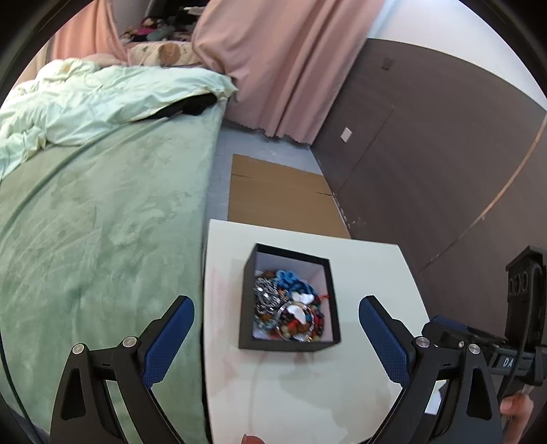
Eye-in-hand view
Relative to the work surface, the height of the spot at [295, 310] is 0.03 m.
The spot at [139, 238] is 0.00 m above the work surface.
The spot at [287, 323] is 0.02 m above the work surface.
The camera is 0.25 m above the work surface.
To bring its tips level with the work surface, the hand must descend 0.13 m.
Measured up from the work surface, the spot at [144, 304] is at 0.00 m.
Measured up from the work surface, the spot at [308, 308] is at 0.03 m.
